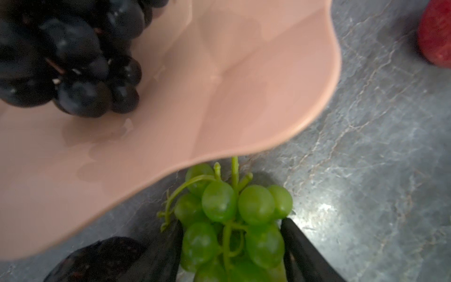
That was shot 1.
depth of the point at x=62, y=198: 5.8 centimetres
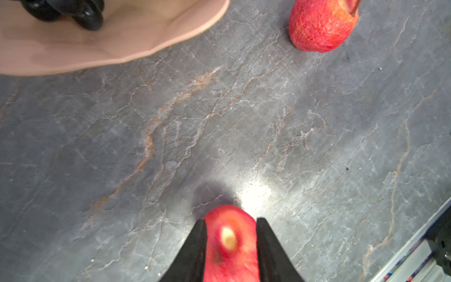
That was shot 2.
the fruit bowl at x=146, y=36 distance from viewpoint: 11.0 centimetres
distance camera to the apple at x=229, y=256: 10.9 centimetres
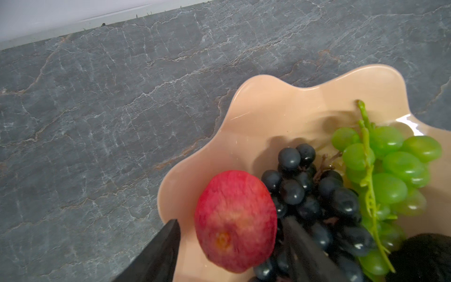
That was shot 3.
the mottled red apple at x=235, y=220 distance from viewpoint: 9.3 centimetres
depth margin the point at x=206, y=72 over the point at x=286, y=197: 7.8 centimetres
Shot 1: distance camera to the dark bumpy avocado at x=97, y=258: 7.7 centimetres
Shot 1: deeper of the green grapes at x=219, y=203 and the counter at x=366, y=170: The counter
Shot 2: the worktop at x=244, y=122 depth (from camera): 16.7 centimetres
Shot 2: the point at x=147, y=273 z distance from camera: 14.6 centimetres
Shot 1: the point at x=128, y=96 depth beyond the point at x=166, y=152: 2.2 centimetres
